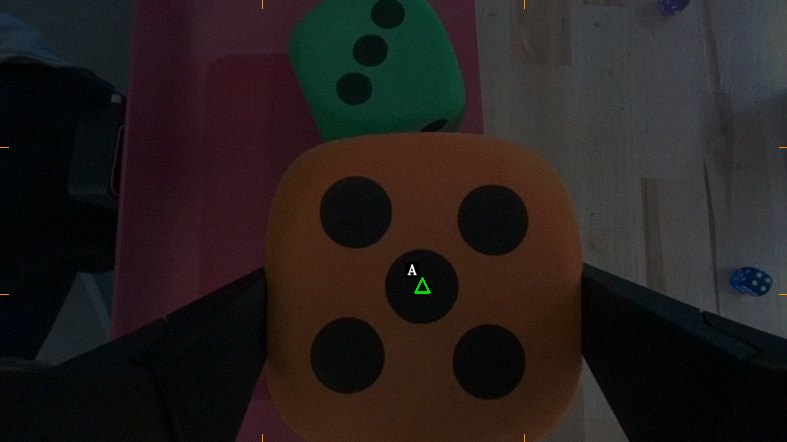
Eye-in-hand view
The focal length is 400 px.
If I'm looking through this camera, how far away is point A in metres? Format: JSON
{"estimate_m": 0.10}
